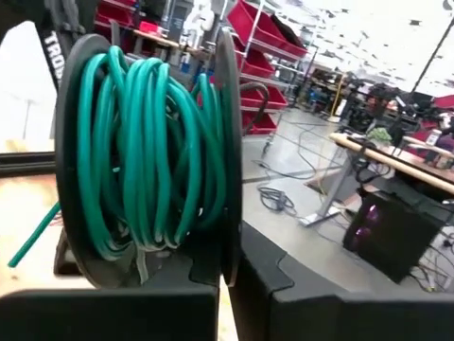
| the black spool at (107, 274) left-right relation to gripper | left |
